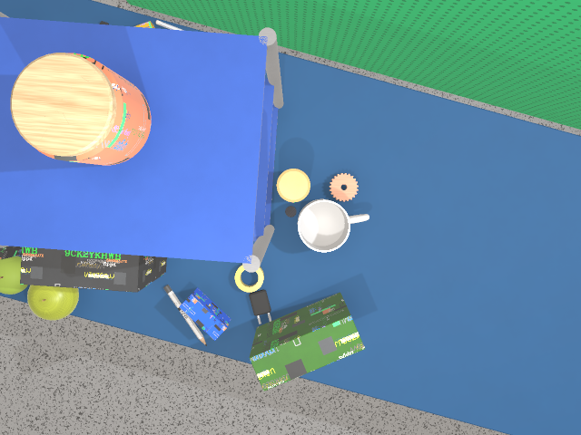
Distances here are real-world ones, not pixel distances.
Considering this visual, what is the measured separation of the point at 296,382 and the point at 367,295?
987 mm

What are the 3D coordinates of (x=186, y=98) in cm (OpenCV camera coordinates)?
(-10.1, -11.6, 64.4)

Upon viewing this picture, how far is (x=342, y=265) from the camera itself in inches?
46.15

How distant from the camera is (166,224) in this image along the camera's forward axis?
2.131 ft

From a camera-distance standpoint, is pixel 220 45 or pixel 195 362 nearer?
pixel 220 45

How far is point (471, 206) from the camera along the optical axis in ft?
3.828

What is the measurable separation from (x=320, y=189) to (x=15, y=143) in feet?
2.005

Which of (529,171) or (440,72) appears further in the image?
(440,72)

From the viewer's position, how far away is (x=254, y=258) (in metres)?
0.651

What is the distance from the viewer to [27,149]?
64.6 centimetres

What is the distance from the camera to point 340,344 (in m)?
0.965

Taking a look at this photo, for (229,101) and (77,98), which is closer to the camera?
(77,98)

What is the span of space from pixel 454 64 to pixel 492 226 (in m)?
0.645

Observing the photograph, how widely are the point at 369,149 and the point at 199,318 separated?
41.5 centimetres

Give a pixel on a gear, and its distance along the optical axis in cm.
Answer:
(349, 189), 114.4 cm

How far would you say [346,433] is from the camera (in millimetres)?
2085

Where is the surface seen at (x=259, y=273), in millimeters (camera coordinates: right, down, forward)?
(-55, 97, 1154)

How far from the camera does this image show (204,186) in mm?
648
